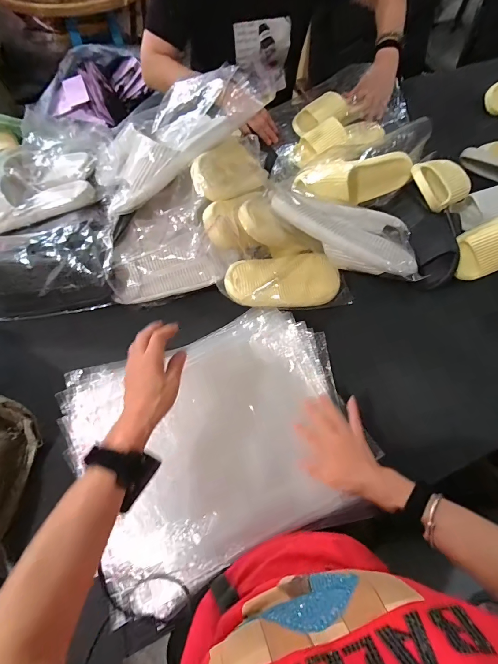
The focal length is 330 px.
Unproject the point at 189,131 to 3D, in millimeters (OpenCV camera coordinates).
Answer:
(-100, -337, 546)

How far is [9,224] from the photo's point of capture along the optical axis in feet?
1.976

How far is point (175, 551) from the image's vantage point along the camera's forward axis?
0.452 metres

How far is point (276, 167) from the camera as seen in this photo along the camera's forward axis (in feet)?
2.414

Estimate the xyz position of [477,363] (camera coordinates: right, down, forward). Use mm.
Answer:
(621, 87, 884)

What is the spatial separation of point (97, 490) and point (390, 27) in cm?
119.6

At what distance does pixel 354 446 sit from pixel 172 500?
28.2cm

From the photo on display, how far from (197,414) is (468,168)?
0.935 metres

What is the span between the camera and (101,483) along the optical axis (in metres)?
0.306

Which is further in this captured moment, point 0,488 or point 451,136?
point 451,136

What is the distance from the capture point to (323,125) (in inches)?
32.00

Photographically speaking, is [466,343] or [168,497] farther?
[466,343]

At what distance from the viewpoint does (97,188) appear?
2.043 feet

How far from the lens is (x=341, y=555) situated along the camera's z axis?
1.310 feet

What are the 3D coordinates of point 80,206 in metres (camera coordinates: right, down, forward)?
(-0.316, -0.236, 0.612)

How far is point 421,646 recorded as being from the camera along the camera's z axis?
0.180m

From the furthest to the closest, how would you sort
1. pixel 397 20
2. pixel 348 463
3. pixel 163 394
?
1. pixel 397 20
2. pixel 348 463
3. pixel 163 394

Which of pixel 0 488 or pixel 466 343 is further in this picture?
pixel 466 343

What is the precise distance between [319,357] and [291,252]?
21.0 centimetres

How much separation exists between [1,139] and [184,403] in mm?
1396

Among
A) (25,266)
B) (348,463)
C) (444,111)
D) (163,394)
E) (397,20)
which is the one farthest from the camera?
(444,111)

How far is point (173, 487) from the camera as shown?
1.613ft

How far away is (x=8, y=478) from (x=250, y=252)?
0.540 m
